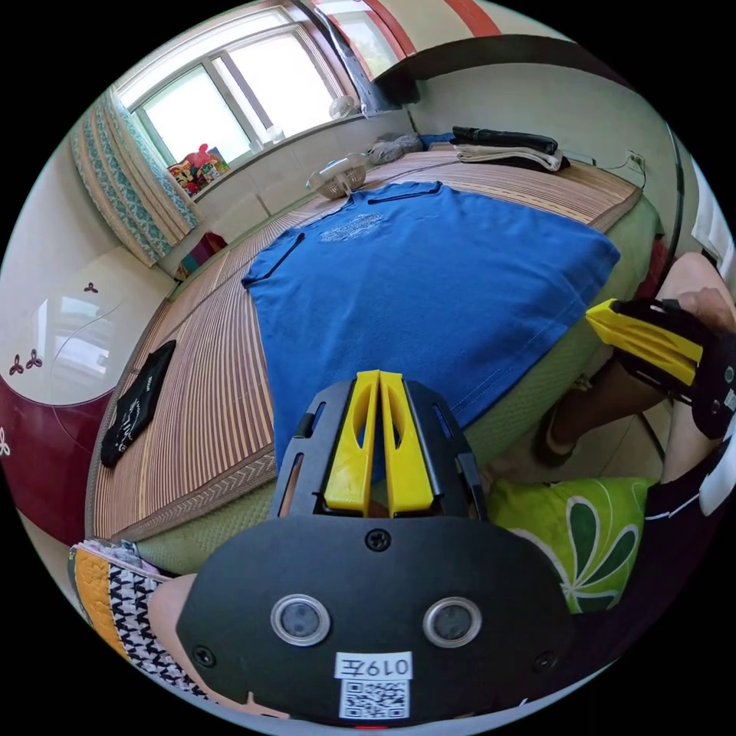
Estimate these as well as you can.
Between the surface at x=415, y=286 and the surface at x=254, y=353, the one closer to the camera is the surface at x=415, y=286.
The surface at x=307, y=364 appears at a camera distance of 29.6 centimeters.
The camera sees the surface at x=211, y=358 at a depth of 43.0 centimeters.
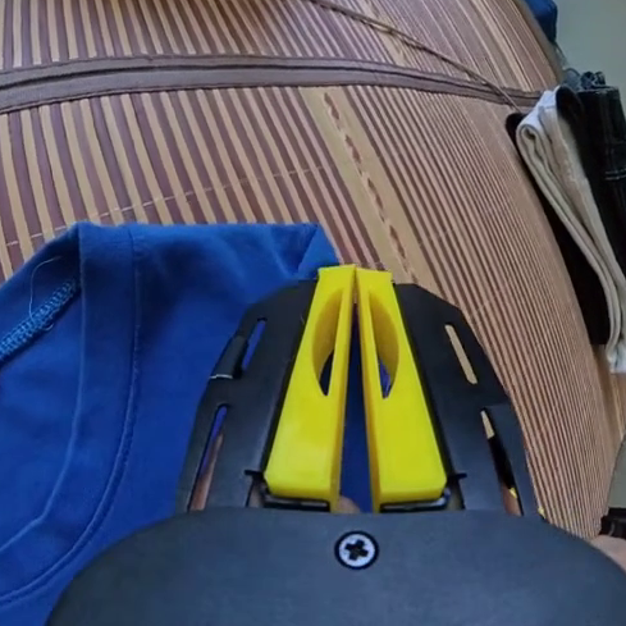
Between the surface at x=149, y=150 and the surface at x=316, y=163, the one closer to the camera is the surface at x=149, y=150.
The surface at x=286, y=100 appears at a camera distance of 28.4 centimeters.
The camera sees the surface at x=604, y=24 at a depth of 81.6 centimeters.
